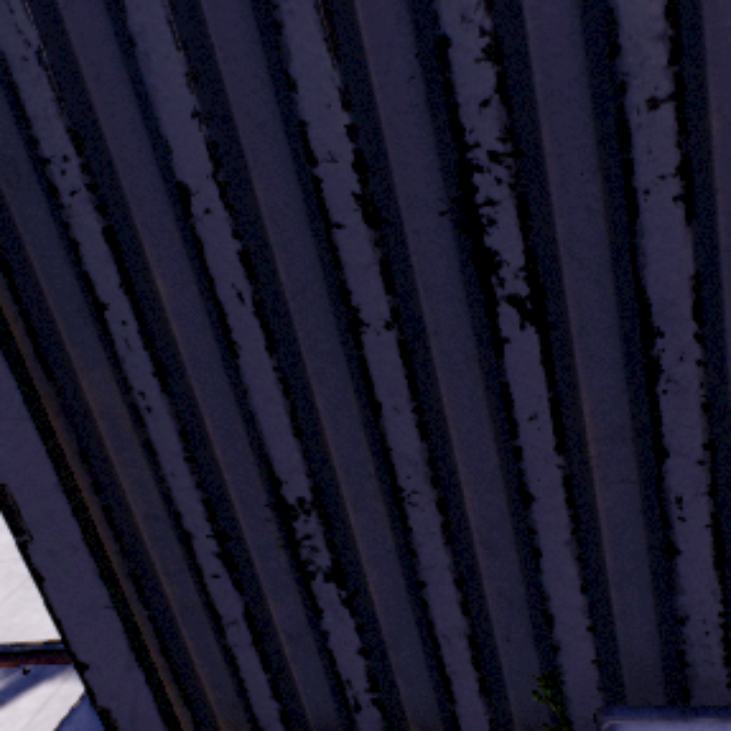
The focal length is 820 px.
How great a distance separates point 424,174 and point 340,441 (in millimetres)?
610

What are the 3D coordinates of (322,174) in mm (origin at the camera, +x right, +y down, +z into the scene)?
(-74, -351, 1553)

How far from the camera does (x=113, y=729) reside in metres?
2.28

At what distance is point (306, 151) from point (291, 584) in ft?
3.40

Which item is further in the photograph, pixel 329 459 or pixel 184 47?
pixel 329 459

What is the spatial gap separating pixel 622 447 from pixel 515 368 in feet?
0.92

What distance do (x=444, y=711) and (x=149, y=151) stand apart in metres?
1.47

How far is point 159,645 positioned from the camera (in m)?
2.16

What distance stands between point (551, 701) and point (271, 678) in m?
0.72

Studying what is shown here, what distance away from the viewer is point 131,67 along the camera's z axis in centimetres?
161

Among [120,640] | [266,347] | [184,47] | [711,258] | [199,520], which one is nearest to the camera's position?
[711,258]

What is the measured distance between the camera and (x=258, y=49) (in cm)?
154

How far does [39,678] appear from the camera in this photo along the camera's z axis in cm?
555

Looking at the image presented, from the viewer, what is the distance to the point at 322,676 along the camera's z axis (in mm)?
2082

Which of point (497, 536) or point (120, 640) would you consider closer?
point (497, 536)

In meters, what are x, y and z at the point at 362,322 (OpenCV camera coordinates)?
(0.00, -0.08, 1.64)

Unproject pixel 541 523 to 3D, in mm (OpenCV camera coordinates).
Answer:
(379, 340, 1695)

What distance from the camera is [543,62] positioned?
1.40m

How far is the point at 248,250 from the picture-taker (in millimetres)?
1663

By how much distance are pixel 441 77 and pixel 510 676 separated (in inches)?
53.4

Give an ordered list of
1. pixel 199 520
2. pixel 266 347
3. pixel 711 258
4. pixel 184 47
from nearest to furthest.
pixel 711 258, pixel 184 47, pixel 266 347, pixel 199 520

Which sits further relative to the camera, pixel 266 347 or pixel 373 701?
pixel 373 701

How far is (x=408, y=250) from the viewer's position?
1.59 meters
